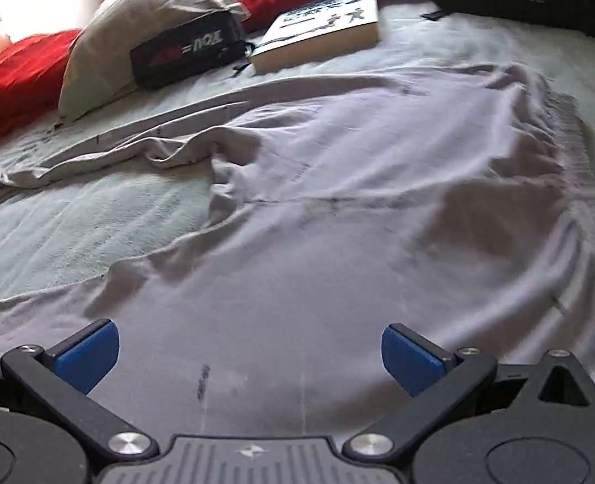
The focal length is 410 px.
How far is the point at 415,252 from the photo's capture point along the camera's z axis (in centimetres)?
21.2

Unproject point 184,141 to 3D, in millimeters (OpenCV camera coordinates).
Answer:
(-114, -103, 402)

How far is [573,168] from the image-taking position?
0.218 meters

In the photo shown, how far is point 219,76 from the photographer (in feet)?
1.882

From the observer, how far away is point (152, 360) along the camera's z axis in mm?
214

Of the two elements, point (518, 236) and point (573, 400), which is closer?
point (573, 400)

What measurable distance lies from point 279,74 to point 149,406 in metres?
0.432

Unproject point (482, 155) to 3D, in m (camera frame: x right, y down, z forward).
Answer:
(0.122, -0.055, 0.246)

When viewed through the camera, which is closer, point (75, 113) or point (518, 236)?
point (518, 236)

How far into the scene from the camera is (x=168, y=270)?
263mm

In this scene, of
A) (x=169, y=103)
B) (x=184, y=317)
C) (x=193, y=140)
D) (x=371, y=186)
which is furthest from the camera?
(x=169, y=103)

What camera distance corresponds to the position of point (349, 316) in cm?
20.1

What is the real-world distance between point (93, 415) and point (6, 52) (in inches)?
57.85

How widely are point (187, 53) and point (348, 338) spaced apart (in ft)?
1.953

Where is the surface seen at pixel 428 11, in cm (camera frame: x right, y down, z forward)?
(21.1, -34.9, 54.1)

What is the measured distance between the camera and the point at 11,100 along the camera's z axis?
862mm

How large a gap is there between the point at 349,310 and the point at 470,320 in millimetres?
61

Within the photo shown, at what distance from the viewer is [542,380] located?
0.234 feet

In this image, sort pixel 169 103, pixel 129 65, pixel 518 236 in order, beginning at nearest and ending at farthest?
pixel 518 236 → pixel 169 103 → pixel 129 65

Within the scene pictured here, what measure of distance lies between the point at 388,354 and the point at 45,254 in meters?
0.342

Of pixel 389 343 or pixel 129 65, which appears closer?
pixel 389 343

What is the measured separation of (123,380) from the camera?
8.23 inches

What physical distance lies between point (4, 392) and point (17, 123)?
1.149m
